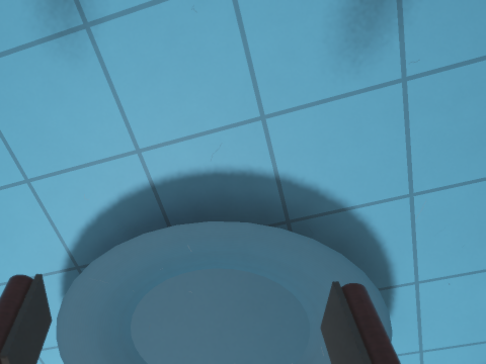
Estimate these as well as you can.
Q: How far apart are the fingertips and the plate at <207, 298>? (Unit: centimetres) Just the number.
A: 9.3
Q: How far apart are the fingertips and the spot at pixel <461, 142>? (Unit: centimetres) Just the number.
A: 13.4
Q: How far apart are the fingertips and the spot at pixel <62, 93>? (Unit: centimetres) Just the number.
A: 9.8
